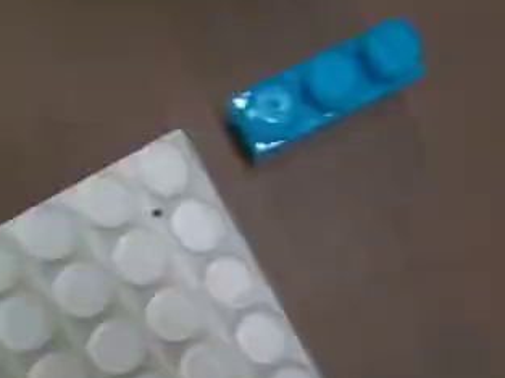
Query: Let me know whether the loose blue block seen at (x=328, y=84) exceeds 7 centimetres in width.
Result: No.
Query: Along its longest axis, how long is the loose blue block seen at (x=328, y=84)?
Result: At full length, the loose blue block seen at (x=328, y=84) measures close to 11.1 centimetres.
Query: I'd like the distance from the camera to the loose blue block seen at (x=328, y=84).
Result: From the viewpoint of this photo, the loose blue block seen at (x=328, y=84) is 28.5 centimetres away.
